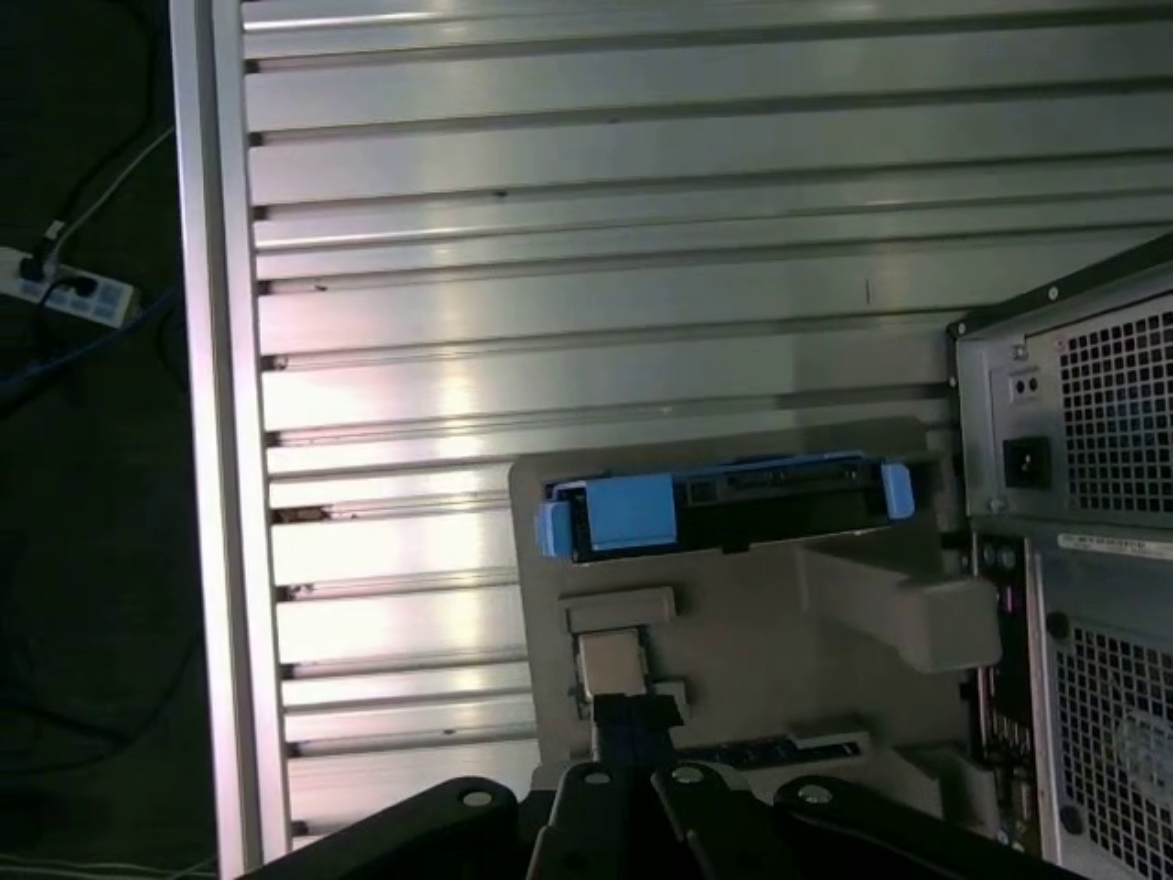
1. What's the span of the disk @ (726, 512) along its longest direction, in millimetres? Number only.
111
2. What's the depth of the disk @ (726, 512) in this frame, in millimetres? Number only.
224
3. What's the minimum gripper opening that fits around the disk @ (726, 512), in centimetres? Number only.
2.7
